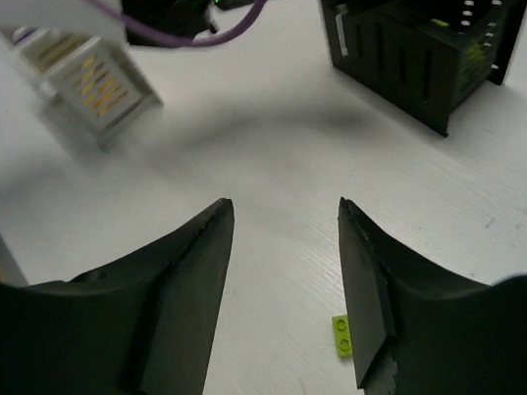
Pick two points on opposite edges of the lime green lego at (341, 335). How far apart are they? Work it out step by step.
True size ≈ 3.5 cm
Opposite edges: (339, 315), (345, 357)
Size in the image = √((345 - 339)² + (357 - 315)²) = 42 px
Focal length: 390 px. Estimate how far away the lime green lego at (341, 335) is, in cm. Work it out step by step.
Depth = focal length × true size / size in the image = 390 × 3.5 / 42 = 32.5 cm
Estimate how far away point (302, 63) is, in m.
0.542
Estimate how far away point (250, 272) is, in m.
0.393
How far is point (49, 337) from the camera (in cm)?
4.7
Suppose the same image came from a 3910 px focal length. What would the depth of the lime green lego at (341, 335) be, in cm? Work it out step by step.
Depth = focal length × true size / size in the image = 3910 × 3.5 / 42 = 325.8 cm
